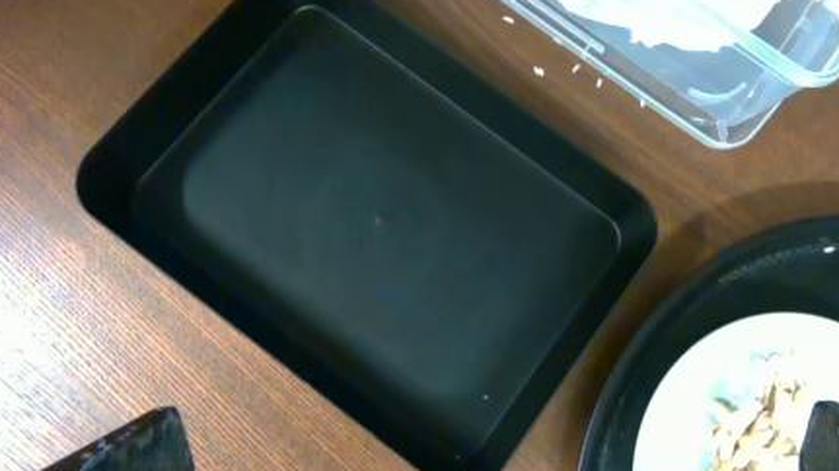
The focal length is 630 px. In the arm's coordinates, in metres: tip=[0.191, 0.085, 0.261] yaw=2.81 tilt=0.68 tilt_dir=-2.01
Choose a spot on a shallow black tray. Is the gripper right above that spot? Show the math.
Shallow black tray: at (411, 242)
Going straight down, the gripper lands at: (455, 379)
Gap right in the picture ≈ -0.028 m
Gap up in the picture ≈ 0.079 m
Picture right, in the arm's axes = (cos(yaw), sin(yaw)) = (cos(2.81), sin(2.81)) = (-0.946, 0.326)
Picture up, in the arm's axes = (-sin(yaw), cos(yaw)) = (-0.326, -0.946)
Move = gap right × picture right + gap up × picture up = -0.028 × (-0.946, 0.326) + 0.079 × (-0.326, -0.946) = (0.001, -0.084) m
Target = tip + move = (0.191, 0.085) + (0.001, -0.084) = (0.192, 0.001) m
Length of the move = √(0.001² + (-0.084)²) = 0.084 m
Lined up (within 0.02 m)? 0.084 ≥ 0.02, so no
